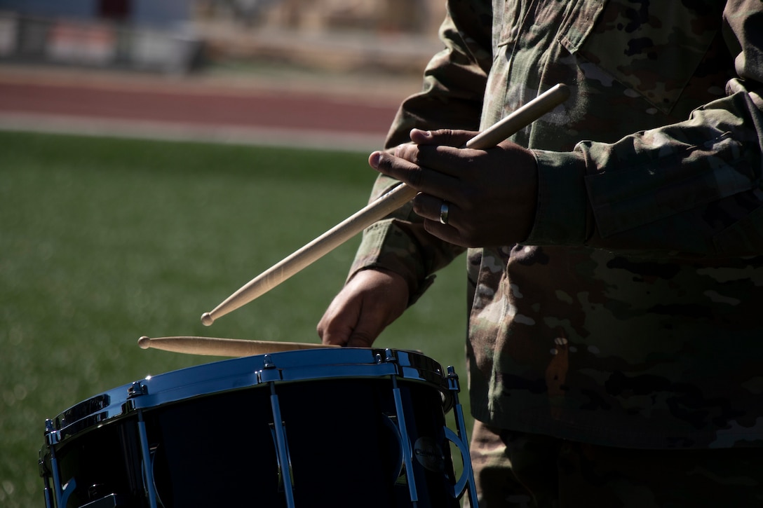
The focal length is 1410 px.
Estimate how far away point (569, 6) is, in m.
1.40
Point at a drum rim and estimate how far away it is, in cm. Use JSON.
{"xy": [247, 380], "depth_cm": 127.6}
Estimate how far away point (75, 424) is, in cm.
133.0
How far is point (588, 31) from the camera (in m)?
1.38
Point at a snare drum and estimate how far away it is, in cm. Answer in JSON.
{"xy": [266, 436], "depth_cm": 127.8}
